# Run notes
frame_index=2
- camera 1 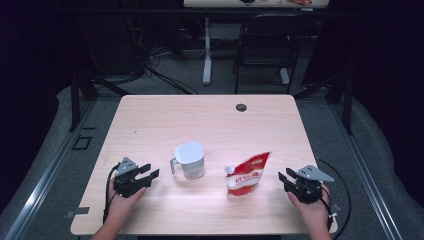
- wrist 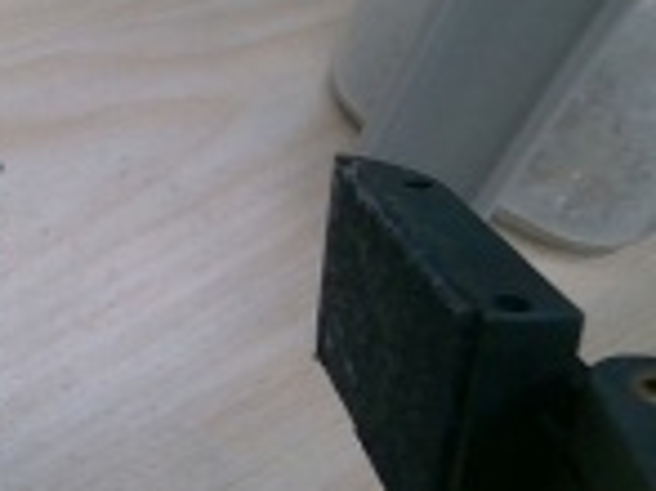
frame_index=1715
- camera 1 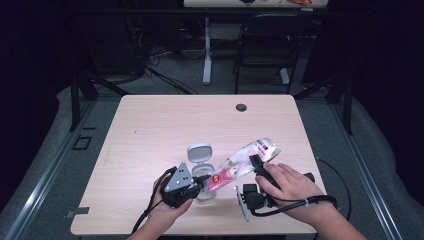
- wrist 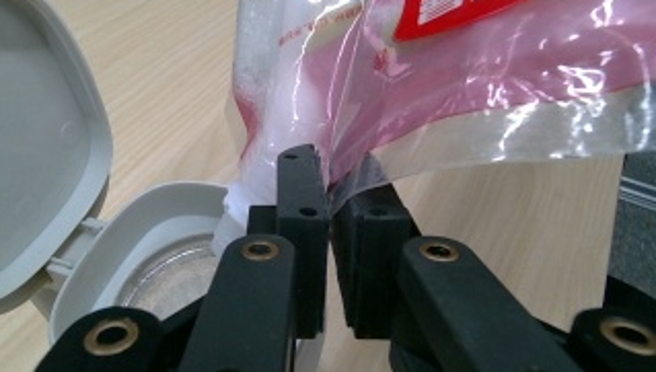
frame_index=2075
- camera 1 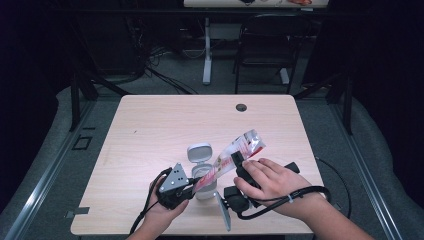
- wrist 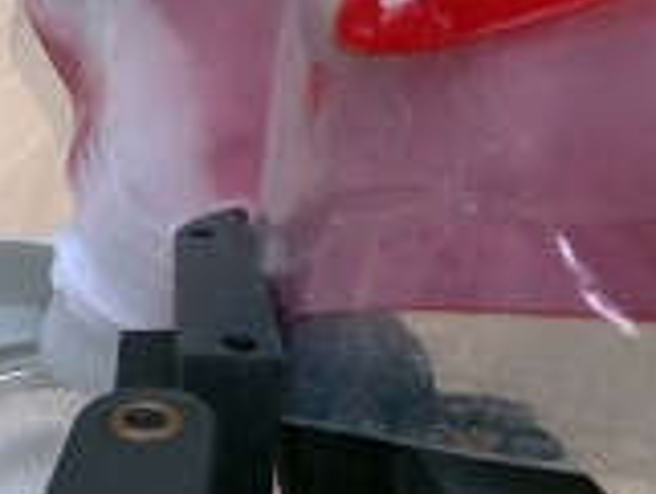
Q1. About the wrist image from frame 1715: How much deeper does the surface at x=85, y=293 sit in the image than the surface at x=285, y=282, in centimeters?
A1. 6.3 cm

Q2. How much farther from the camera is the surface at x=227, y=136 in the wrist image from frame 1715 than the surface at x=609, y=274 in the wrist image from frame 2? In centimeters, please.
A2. 12.9 cm

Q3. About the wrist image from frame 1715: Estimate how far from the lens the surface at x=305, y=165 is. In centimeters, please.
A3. 10.8 cm

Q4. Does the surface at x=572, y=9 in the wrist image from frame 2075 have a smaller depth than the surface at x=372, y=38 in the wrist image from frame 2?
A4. yes

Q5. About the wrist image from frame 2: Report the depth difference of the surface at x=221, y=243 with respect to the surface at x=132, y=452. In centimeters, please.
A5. 3.0 cm

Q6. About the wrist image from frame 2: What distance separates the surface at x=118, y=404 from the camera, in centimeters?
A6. 15.1 cm

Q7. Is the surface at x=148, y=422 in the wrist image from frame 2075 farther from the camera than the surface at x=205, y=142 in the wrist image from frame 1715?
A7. no

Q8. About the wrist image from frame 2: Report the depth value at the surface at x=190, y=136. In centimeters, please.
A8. 19.0 cm

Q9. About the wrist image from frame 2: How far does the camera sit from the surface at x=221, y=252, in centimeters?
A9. 17.5 cm

